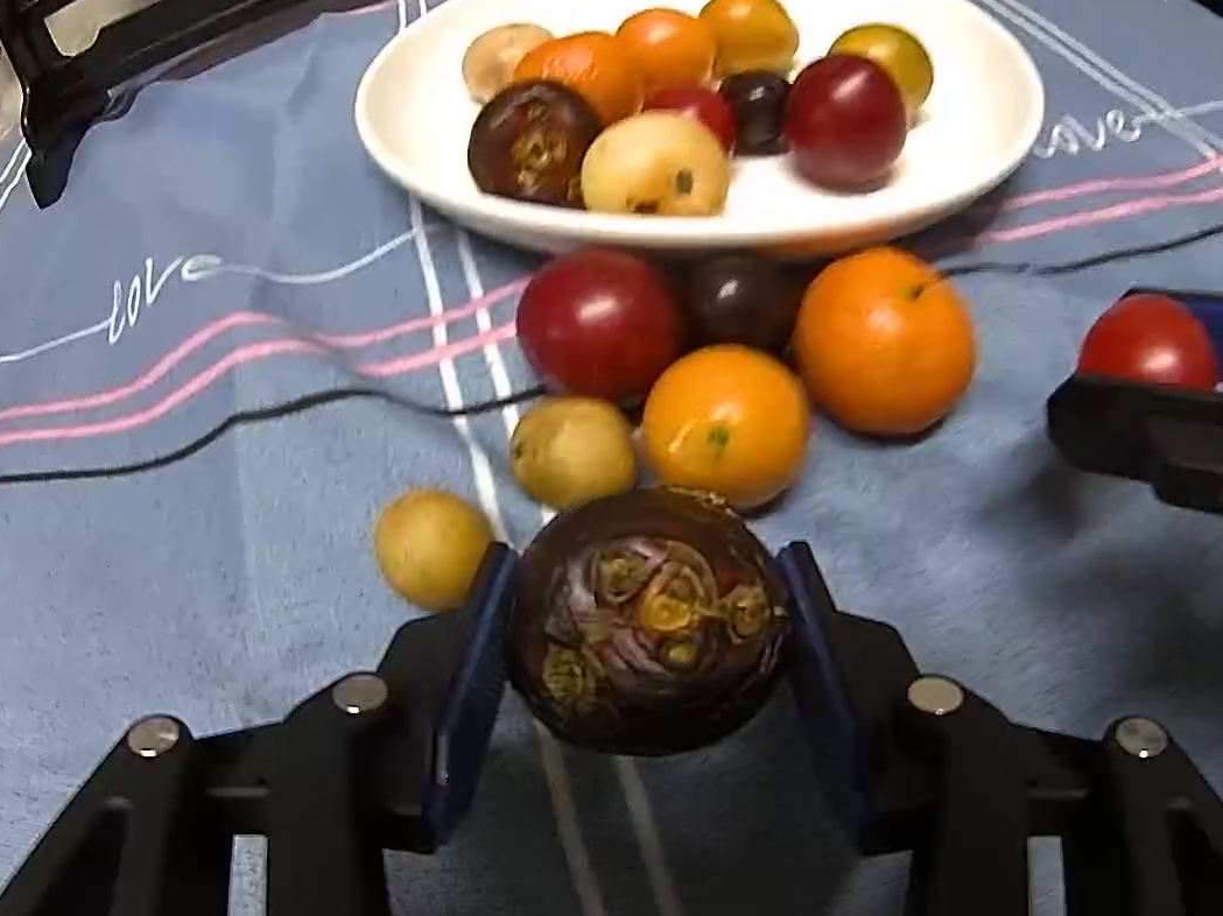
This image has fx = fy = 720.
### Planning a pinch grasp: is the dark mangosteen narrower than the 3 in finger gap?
yep

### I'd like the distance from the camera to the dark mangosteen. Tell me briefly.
Seen from the camera, the dark mangosteen lies at a depth of 3.8 in.

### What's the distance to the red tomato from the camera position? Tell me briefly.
The camera is separated from the red tomato by 4.0 in.

